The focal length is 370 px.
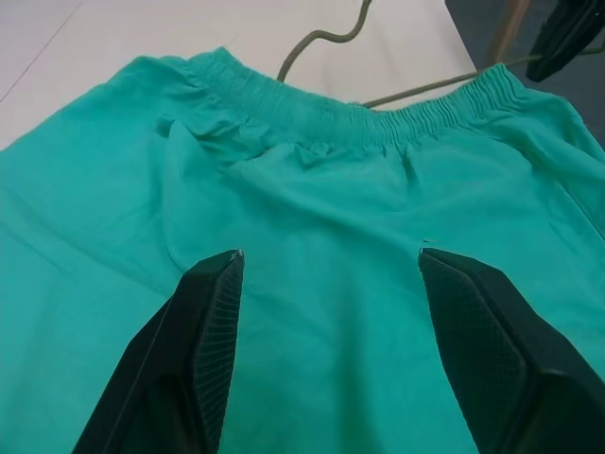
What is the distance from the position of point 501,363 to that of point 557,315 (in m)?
0.140

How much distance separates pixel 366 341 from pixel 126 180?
0.498ft

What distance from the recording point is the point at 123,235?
0.186m

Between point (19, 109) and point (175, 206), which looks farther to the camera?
point (19, 109)

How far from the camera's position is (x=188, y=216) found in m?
0.189

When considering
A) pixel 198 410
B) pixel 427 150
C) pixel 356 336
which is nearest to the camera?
pixel 198 410

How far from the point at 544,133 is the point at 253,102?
0.170m

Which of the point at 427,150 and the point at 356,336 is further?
the point at 427,150

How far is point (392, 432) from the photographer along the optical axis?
0.461 ft

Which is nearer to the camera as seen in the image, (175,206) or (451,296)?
(451,296)

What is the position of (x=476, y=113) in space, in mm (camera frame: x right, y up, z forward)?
(107, 71, 228)

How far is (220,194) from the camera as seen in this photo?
0.654ft

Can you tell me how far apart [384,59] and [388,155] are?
14.3 cm

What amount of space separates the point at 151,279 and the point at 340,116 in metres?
0.141

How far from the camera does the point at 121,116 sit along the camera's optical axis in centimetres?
22.4

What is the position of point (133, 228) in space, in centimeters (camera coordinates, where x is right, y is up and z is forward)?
(-8.6, 0.0, 18.8)

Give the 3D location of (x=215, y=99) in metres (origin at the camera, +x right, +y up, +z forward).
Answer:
(-0.054, 0.079, 0.228)

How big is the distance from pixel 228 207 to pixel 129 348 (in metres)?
0.133

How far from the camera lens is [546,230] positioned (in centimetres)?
19.7

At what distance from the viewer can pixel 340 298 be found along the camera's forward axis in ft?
0.567

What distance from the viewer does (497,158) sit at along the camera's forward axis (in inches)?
8.45

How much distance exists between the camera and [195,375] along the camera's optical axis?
61mm

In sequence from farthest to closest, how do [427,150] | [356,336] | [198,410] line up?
[427,150]
[356,336]
[198,410]
